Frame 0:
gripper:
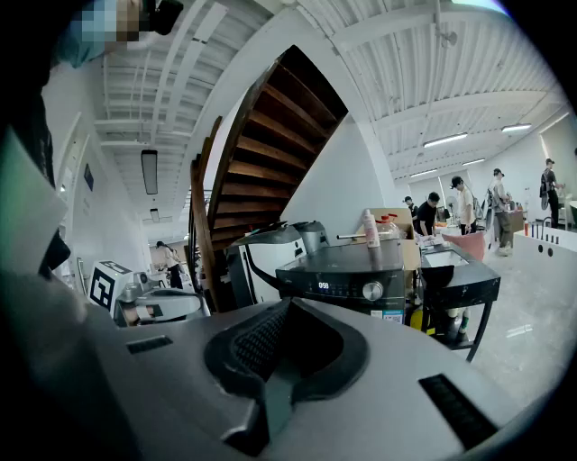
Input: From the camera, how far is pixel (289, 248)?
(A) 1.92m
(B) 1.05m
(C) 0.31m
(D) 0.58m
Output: B
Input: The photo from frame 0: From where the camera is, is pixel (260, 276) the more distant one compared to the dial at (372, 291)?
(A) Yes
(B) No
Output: A
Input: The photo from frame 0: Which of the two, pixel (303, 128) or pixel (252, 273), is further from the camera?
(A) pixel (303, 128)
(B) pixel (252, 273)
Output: A
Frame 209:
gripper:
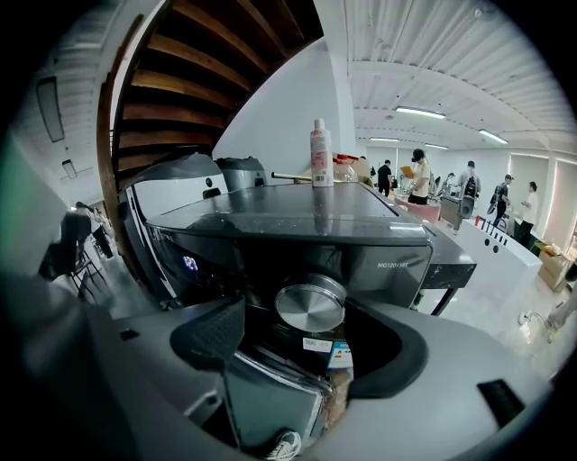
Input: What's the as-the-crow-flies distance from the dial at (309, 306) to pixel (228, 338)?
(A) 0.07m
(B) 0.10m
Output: A
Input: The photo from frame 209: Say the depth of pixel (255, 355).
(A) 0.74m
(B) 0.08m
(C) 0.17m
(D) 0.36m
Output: C
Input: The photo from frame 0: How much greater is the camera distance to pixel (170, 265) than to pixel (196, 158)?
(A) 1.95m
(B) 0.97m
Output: A
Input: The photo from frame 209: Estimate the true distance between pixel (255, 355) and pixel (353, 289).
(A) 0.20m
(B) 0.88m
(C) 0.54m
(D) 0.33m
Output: A
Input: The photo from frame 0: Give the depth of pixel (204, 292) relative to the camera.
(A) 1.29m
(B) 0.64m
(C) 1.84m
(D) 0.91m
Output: C
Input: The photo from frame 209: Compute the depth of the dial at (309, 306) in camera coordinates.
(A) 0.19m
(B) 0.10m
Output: B
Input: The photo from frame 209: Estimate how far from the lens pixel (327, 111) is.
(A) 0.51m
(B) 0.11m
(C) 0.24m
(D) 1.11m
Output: D
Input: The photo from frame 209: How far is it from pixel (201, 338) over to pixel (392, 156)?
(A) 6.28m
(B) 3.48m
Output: A
